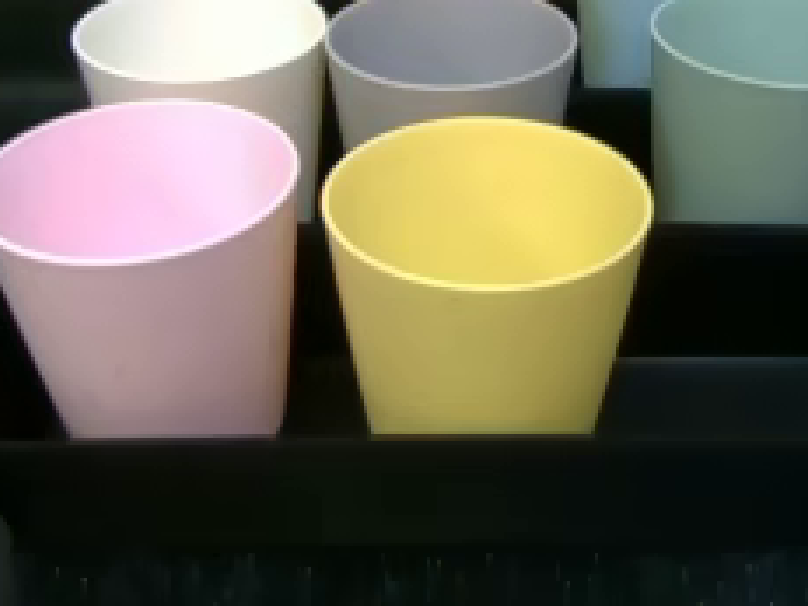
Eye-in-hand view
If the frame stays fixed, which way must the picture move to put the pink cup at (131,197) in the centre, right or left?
right

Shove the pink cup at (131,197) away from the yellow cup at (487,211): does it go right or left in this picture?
left

